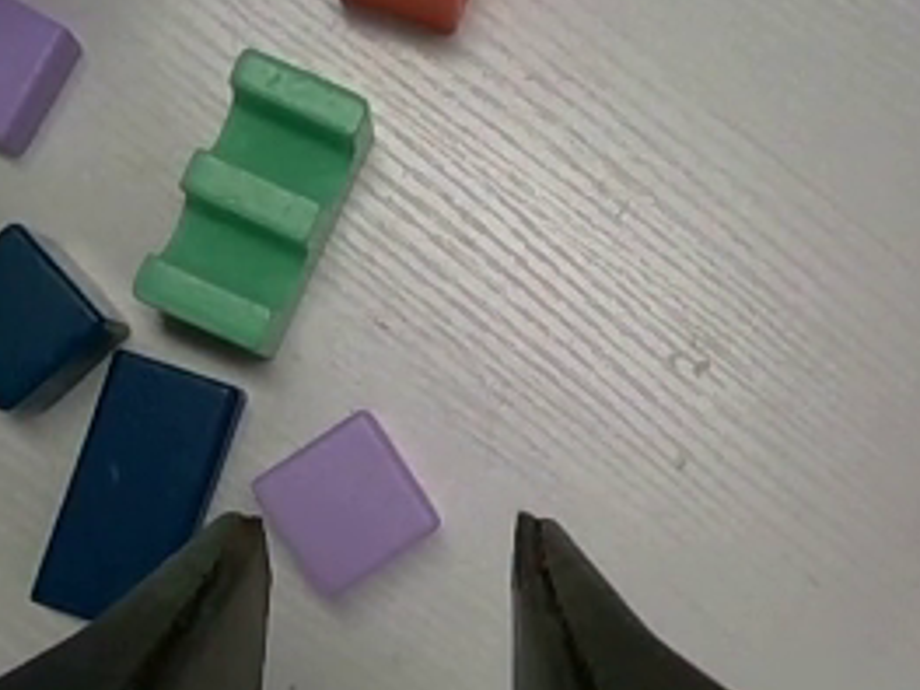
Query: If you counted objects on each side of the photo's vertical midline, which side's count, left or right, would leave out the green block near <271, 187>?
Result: right
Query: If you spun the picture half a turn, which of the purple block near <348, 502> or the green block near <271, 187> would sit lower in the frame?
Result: the green block
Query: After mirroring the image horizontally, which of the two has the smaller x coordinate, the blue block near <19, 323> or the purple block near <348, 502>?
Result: the purple block
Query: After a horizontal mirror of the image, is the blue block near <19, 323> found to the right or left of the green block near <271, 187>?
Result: right
